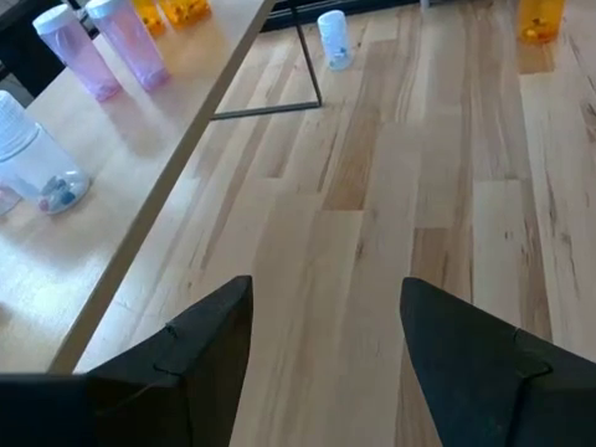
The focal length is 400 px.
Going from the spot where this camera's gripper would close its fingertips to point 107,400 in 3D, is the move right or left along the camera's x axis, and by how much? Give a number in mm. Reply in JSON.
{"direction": "left", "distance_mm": 27}

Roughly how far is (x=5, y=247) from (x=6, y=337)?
0.07 meters

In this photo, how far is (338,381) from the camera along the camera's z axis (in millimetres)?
263

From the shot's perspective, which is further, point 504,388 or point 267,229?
point 267,229

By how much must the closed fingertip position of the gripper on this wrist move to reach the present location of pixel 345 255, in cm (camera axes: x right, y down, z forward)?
(2.8, 0.6, 21.6)

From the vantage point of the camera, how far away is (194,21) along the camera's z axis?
13.71 inches

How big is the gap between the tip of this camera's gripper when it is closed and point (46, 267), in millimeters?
160

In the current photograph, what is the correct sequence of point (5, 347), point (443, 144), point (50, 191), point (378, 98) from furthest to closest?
point (378, 98) → point (443, 144) → point (50, 191) → point (5, 347)

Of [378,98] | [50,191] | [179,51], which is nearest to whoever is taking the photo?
[50,191]

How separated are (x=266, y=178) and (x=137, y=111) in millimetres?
164

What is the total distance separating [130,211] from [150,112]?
0.09m

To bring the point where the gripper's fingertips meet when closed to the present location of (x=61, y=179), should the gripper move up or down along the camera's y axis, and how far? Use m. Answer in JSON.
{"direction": "up", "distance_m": 0.044}

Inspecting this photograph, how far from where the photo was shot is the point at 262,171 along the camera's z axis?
16.71 inches

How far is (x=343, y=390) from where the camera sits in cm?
25.8

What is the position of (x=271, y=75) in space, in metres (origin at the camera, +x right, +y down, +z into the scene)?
(-0.037, -0.204, 0.553)

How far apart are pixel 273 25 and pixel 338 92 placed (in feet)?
0.80

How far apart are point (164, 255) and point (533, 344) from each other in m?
0.36

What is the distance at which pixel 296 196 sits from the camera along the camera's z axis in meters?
0.39

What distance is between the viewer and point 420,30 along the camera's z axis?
1.662 ft

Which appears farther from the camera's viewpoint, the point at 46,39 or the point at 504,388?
the point at 46,39

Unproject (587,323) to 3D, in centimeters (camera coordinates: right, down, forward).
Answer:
(17.5, 6.0, 23.9)

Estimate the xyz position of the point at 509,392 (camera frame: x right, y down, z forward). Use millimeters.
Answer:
(34, 27, 63)

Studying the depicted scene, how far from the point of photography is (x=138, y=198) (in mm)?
209

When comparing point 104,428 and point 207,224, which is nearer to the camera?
point 104,428

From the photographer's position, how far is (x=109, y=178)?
9.08 inches

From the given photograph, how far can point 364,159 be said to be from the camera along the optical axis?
390mm

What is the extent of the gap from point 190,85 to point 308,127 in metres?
0.20
